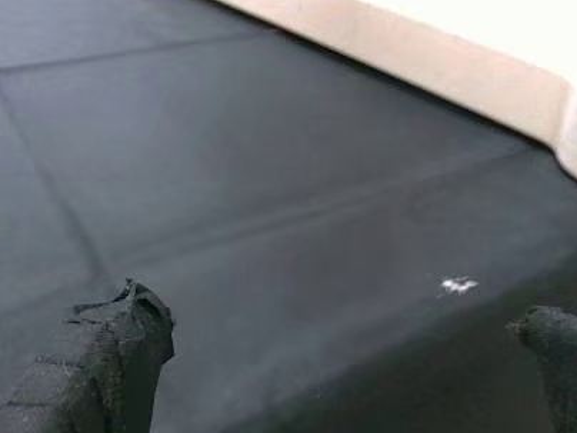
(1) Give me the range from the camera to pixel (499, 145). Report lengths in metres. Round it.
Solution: 0.29 m
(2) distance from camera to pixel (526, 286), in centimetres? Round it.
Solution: 21 cm
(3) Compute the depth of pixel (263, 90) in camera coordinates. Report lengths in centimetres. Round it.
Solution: 34 cm
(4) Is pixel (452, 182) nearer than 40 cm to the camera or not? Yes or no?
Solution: yes
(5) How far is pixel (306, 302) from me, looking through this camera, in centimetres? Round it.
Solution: 20 cm
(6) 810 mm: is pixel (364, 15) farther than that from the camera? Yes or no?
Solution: no
